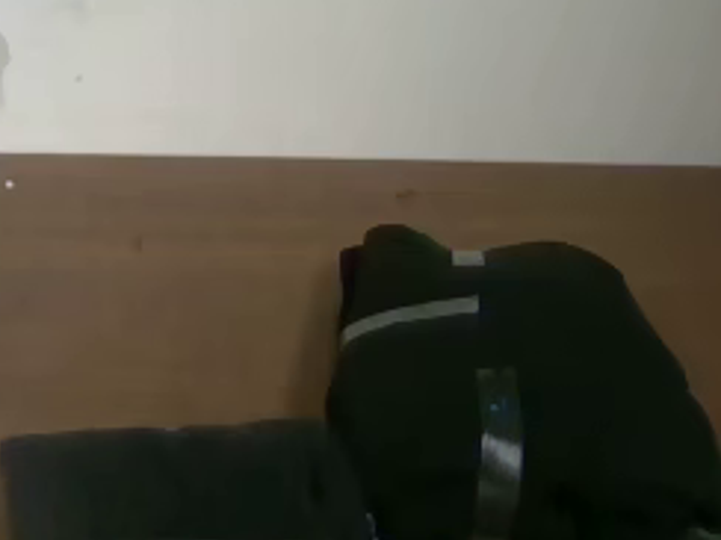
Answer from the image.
Prompt: Would you say point x=249, y=305 or point x=412, y=163 is farther from the camera?
Response: point x=412, y=163

Prompt: i need the depth for point x=438, y=382
Response: 346 millimetres

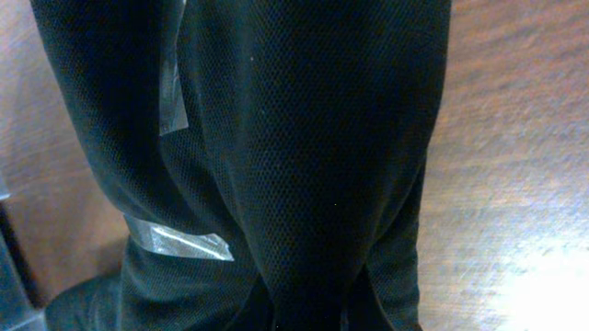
Prompt: Would you say point x=281, y=75 or point x=414, y=231 is farther from the camera?
Response: point x=414, y=231

Prompt: i need the depth for point x=310, y=129
Response: 75 millimetres

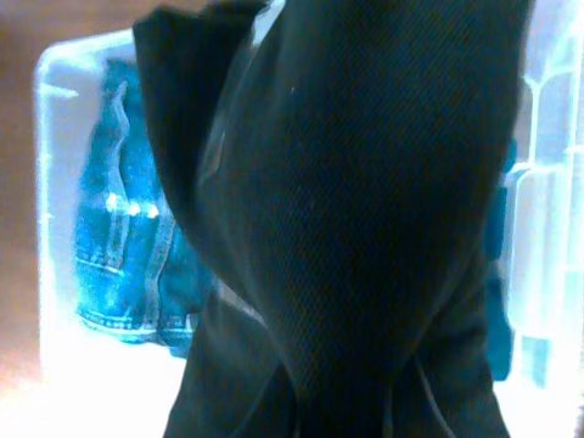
Prompt: Would you say point x=346, y=285 or point x=76, y=74 is farther from the camera?
Response: point x=76, y=74

Prompt: i need the depth for point x=129, y=245
Response: 313 millimetres

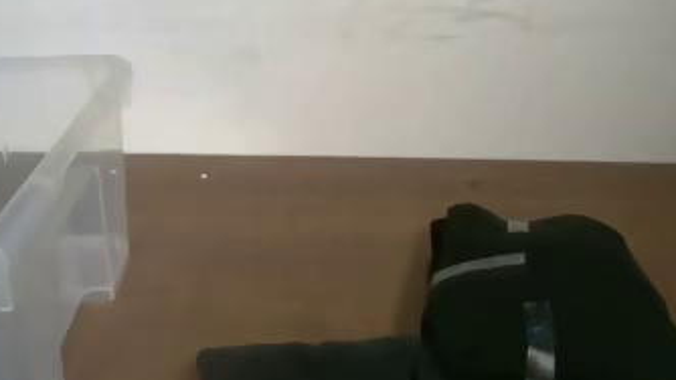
Prompt: Would you say point x=551, y=255 or point x=249, y=247 is farther from the camera?
Response: point x=249, y=247

Prompt: i need the depth for point x=436, y=275
Response: 385 millimetres

